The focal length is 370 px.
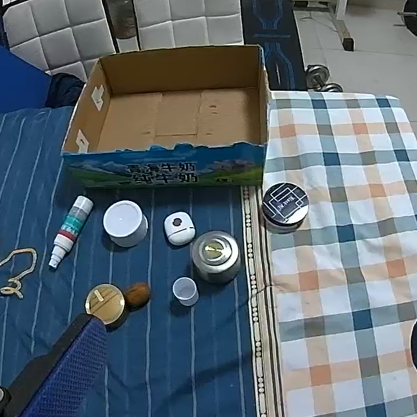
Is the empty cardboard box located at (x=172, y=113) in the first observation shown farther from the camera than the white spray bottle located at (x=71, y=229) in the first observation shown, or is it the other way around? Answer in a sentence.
The empty cardboard box is more distant.
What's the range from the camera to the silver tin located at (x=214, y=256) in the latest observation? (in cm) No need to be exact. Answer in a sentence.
The silver tin located at (x=214, y=256) in the latest observation sits about 50 centimetres away.
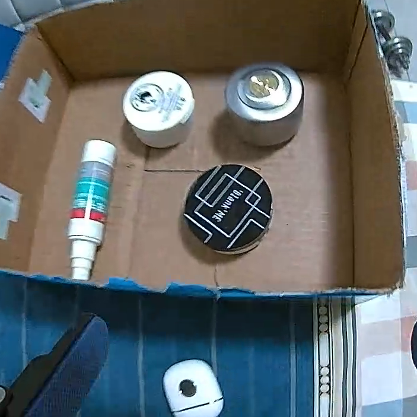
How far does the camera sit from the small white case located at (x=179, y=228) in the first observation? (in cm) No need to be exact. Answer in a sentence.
I'd say 55 centimetres.
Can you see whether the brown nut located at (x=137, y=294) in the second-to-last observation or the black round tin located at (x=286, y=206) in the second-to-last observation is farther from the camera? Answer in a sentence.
The black round tin is the more distant one.
